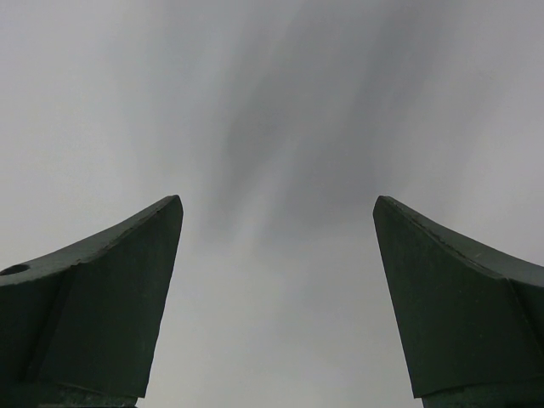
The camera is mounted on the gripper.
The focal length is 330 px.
Find the depth of the spot at pixel (526, 89).

17.6 cm

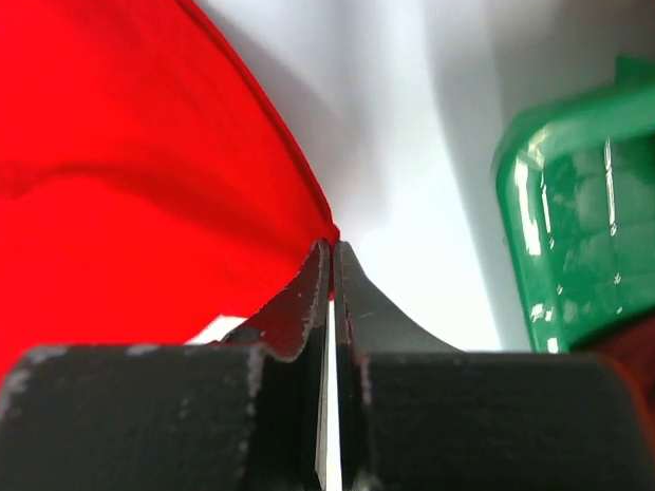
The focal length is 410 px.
Find the depth of the spot at pixel (489, 328).

20.8 cm

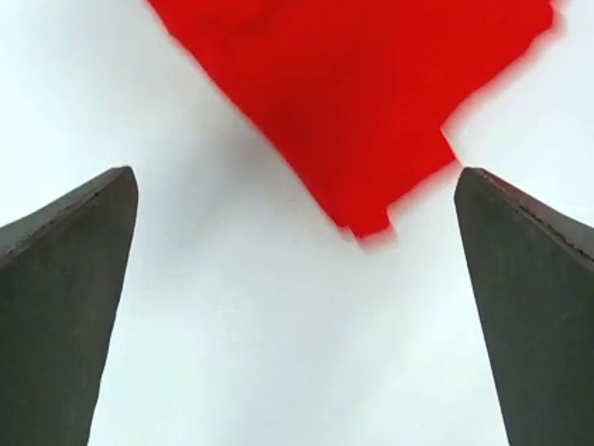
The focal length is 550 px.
Find the depth of the spot at pixel (328, 242).

32.2 cm

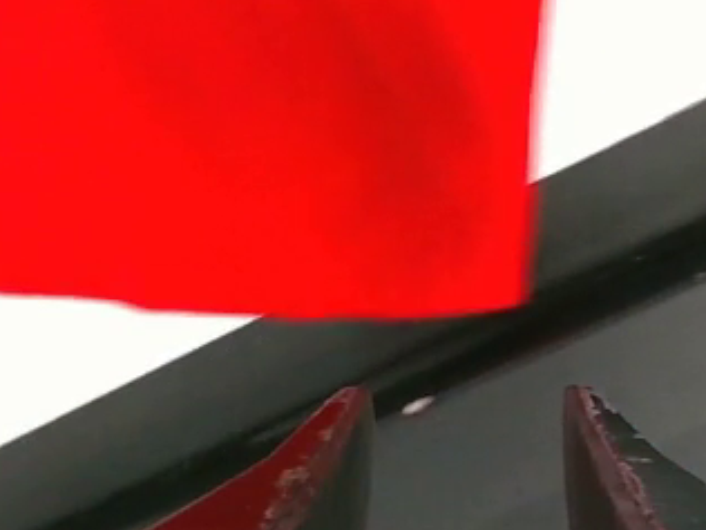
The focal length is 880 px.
Find the depth of the spot at pixel (539, 36).

17.7 cm

